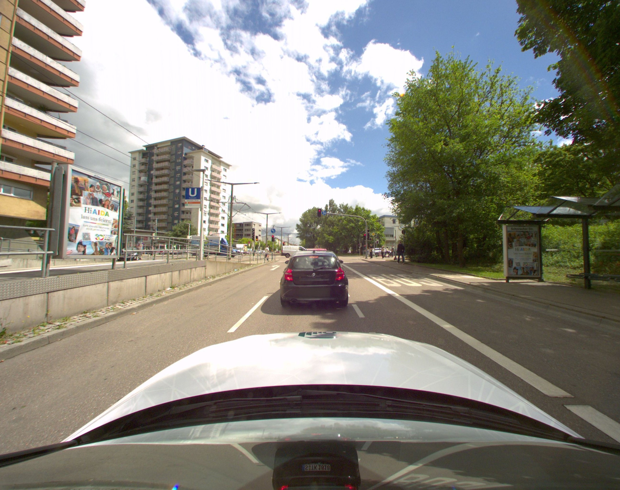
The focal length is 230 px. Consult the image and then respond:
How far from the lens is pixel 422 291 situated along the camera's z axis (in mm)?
7706

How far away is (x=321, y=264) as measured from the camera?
6062 mm

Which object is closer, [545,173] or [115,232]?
[115,232]

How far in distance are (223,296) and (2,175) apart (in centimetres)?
2778

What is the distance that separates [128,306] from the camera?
555 cm

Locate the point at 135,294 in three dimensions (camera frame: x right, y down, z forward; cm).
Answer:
(-485, 137, 631)

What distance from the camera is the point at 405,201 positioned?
628 inches

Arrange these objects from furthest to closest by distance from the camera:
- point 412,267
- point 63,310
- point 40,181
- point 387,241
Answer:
point 387,241, point 40,181, point 412,267, point 63,310

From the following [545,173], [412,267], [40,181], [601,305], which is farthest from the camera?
[545,173]

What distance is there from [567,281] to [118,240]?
52.1ft

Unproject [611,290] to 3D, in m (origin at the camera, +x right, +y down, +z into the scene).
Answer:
(8.86, 1.38, 6.91)

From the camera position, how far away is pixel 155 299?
639 centimetres

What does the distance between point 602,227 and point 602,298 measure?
433 inches

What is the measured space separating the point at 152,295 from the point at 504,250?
1234 centimetres

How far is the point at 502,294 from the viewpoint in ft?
22.3

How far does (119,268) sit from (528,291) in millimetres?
11466

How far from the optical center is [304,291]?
528 cm

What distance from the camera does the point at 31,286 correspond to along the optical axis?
3.99 metres

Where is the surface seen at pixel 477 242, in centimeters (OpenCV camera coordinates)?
(1359, -6, 1937)

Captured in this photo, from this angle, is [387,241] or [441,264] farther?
[387,241]

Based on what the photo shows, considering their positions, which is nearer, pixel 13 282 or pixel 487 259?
pixel 13 282

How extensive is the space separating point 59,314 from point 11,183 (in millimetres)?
27887

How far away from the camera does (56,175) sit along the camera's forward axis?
4.55 metres
